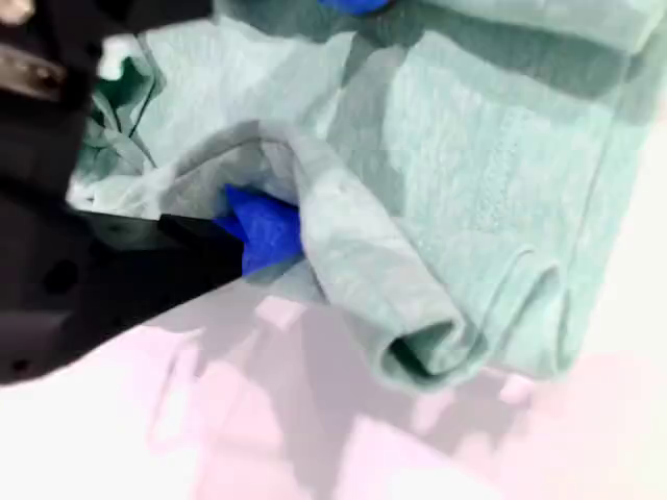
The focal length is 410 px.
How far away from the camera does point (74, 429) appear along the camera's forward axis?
0.178 meters

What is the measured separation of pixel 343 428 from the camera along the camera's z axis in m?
0.099

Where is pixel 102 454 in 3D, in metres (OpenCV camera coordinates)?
(-0.094, 0.080, 0.163)

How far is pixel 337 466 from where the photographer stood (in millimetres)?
99

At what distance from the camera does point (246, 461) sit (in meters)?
0.116

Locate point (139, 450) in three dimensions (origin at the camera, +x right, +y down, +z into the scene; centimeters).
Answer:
(-7.2, 7.1, 14.8)

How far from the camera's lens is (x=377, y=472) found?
0.302ft

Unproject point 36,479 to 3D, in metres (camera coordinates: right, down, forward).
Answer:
(-0.144, 0.108, 0.195)

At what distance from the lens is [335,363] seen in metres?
0.101

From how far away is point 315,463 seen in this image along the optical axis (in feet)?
0.338

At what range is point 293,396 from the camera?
108 mm

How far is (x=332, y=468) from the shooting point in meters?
0.100
